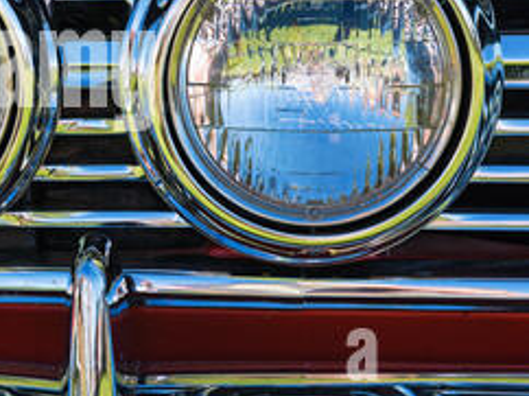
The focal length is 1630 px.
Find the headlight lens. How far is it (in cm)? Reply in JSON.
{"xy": [318, 86], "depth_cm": 80.9}
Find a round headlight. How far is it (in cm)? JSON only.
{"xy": [313, 77], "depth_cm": 80.7}
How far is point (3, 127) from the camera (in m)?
0.824
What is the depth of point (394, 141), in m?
0.818
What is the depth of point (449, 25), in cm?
80.3
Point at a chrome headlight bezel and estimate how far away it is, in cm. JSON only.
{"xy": [169, 51], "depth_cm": 81.2}
